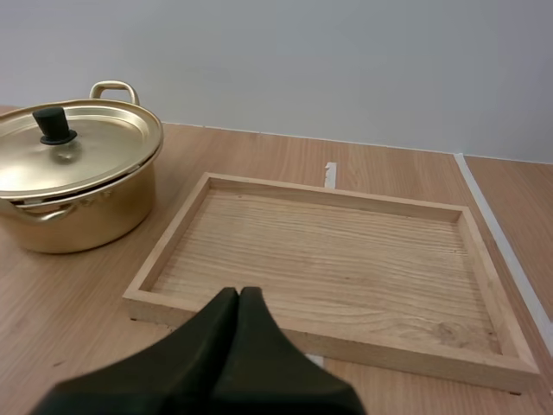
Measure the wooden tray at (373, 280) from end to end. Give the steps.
Physical size ≈ 26.1 cm
Opposite edges: (160, 238), (508, 302)
Size in the image = √((508 - 160)² + (302 - 238)²) = 354 px
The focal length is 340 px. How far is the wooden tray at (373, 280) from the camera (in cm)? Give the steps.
Depth = focal length · physical size / size in the image = 340 · 26.1 / 354 = 25.1 cm
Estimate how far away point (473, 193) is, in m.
0.374
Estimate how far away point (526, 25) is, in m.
0.341
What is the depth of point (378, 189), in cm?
37.4
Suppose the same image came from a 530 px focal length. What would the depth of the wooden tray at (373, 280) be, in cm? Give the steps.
Depth = focal length · physical size / size in the image = 530 · 26.1 / 354 = 39.1 cm
